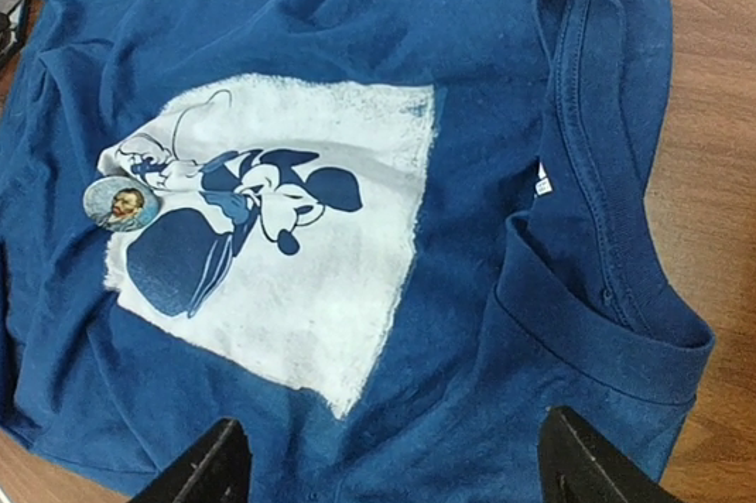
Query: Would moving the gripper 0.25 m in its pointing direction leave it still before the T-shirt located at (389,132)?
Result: No
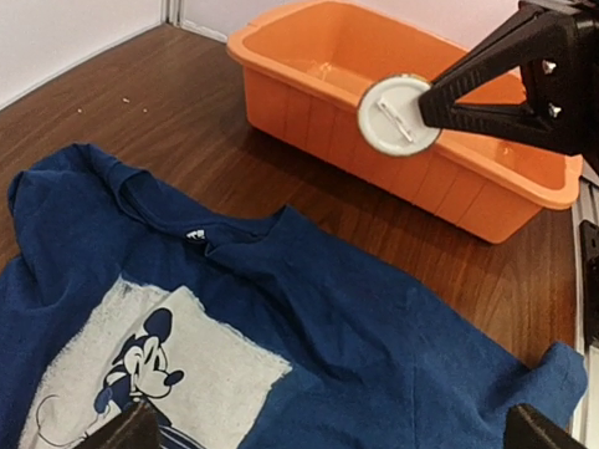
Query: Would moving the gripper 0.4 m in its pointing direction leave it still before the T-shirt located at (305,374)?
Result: No
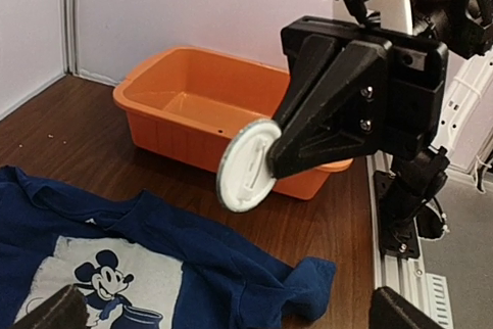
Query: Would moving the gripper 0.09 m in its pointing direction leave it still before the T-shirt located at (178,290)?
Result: Yes
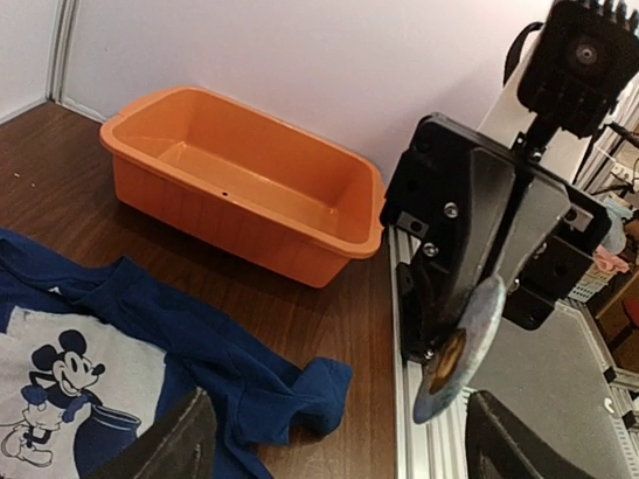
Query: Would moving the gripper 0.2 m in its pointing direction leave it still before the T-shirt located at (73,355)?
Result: No
